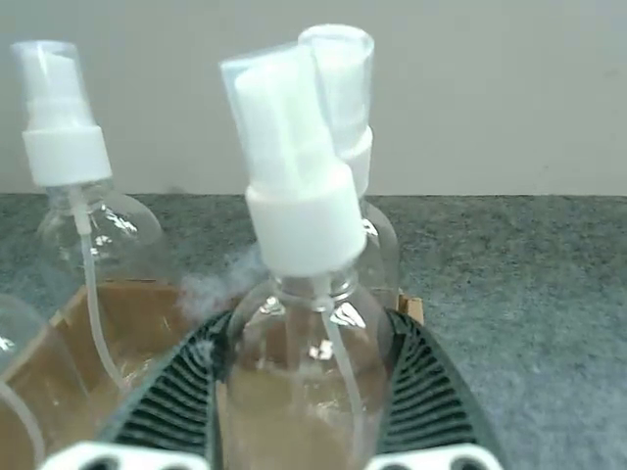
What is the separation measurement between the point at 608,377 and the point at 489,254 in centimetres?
9.6

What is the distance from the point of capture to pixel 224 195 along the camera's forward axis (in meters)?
0.360

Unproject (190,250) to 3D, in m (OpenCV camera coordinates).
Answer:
(-0.090, 0.010, 0.297)

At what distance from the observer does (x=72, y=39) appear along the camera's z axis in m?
0.312

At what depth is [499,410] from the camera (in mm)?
182

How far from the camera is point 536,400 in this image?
0.605ft

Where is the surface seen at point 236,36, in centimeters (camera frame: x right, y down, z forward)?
(-5.9, -13.3, 29.6)

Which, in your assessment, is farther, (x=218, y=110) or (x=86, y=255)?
(x=218, y=110)

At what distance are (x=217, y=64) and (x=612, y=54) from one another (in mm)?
254

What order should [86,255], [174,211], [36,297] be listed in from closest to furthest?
[86,255]
[36,297]
[174,211]

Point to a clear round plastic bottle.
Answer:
[294, 402]

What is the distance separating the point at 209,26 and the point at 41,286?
0.198 meters

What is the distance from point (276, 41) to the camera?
29.4 centimetres

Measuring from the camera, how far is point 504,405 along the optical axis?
0.184 m

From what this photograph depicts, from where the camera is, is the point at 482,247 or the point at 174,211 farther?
the point at 174,211

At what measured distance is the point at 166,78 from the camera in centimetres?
31.8

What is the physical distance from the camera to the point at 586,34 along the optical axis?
0.870 ft

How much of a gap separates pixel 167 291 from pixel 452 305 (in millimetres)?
144
